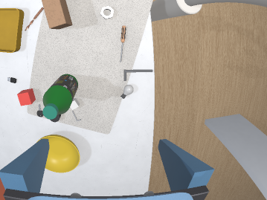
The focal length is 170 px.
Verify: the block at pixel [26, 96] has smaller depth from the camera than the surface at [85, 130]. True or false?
true
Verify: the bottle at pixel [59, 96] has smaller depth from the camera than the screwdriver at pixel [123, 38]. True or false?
true
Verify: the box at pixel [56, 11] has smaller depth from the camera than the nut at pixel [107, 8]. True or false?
true
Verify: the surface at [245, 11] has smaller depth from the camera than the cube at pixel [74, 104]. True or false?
false
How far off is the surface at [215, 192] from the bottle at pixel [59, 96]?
Around 266.0cm.
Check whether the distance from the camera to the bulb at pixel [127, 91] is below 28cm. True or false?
false
